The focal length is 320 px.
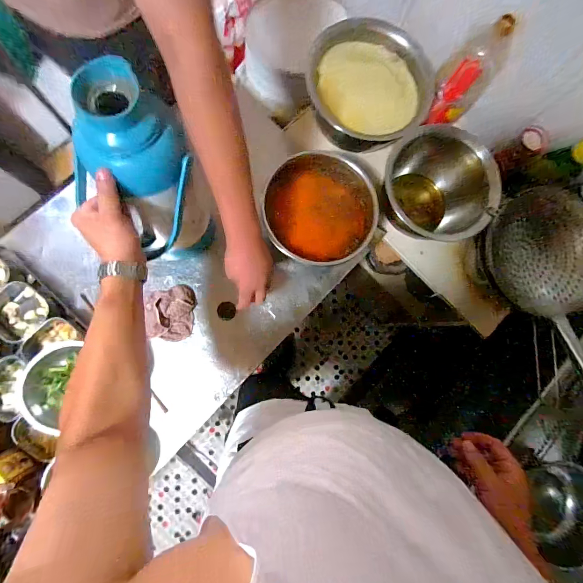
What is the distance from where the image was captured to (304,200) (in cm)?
71.7

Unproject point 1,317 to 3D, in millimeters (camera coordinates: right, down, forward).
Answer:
(-603, 54, 661)

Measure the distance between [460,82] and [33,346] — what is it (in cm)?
108.9

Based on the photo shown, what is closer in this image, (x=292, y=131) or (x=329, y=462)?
(x=329, y=462)

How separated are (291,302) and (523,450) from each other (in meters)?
0.759

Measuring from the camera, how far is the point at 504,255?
0.753 m

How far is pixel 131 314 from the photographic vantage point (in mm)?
445

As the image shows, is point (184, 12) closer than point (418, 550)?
No

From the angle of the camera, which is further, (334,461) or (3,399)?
(3,399)

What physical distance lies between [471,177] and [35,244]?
102.7 centimetres

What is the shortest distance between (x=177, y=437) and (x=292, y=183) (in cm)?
61.2

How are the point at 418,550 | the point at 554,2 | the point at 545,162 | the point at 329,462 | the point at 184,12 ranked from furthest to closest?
the point at 545,162, the point at 554,2, the point at 184,12, the point at 329,462, the point at 418,550

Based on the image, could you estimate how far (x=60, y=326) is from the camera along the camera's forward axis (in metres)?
0.670

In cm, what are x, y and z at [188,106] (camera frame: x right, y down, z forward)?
(-14.3, -25.9, 44.5)

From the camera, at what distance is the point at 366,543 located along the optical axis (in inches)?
8.87

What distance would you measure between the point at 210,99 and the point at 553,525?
123.7 cm

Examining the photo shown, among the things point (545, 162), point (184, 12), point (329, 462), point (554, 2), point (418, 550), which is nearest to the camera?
point (418, 550)

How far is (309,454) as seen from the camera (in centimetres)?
33.6

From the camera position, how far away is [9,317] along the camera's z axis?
0.673 metres

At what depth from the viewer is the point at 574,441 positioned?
30.95 inches

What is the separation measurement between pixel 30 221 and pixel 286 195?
22.68 inches

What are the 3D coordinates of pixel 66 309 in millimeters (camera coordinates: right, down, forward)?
(-484, 39, 685)

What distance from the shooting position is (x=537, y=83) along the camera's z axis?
29.11 inches
